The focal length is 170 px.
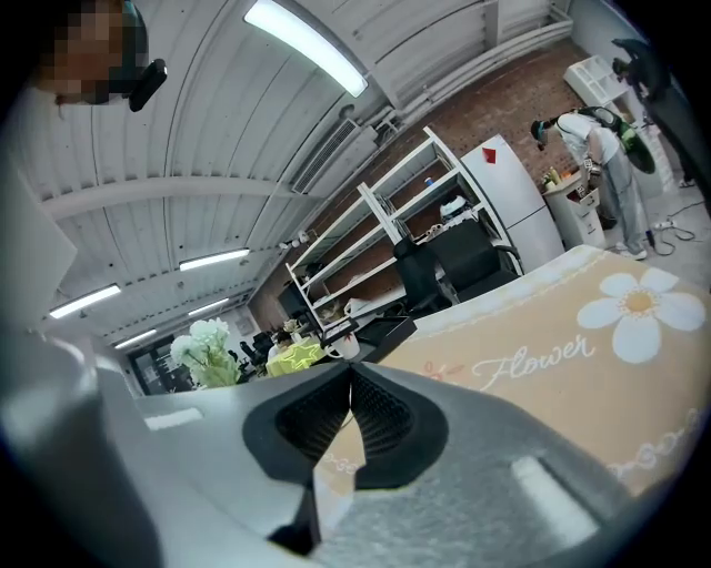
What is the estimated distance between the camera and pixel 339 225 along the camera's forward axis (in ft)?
7.677

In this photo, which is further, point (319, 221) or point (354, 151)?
point (319, 221)

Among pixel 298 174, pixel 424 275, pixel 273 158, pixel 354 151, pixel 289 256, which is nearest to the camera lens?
pixel 424 275

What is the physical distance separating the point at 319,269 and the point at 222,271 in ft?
8.326

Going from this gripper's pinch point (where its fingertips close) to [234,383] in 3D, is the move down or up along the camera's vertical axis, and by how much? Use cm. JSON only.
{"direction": "down", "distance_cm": 14.3}

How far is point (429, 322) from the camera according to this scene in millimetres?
435

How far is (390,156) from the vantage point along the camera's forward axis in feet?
7.007

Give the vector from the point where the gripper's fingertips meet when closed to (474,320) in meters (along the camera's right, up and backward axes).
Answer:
(0.271, -0.034, -0.200)

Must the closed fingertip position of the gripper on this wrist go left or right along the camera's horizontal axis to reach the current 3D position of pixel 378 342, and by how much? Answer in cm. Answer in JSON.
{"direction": "right", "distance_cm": 7.8}

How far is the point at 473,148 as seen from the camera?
59.91 inches

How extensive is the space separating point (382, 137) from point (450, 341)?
2.740m

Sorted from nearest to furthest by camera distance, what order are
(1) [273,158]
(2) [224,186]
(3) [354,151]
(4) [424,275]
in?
(4) [424,275] → (2) [224,186] → (1) [273,158] → (3) [354,151]

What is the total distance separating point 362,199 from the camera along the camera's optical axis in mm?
1921

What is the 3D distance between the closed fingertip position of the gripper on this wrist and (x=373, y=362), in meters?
0.317

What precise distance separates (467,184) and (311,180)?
2.000 metres

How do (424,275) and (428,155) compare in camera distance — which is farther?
(428,155)

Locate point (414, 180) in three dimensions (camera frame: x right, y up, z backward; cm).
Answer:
(88.2, 138.2, -205.4)

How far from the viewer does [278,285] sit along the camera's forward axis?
14.771 feet

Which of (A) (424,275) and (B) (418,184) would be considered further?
(B) (418,184)

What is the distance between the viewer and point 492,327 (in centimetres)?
24.6

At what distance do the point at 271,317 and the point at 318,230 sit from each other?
359.6cm

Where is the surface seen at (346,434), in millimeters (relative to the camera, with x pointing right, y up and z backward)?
(-8, -241, -205)

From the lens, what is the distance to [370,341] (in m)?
0.488

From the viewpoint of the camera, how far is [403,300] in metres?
2.268

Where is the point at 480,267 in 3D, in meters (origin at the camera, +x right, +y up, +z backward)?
(1.061, 0.095, -1.181)

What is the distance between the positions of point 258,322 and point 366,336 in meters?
6.387

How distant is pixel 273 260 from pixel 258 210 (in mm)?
1999
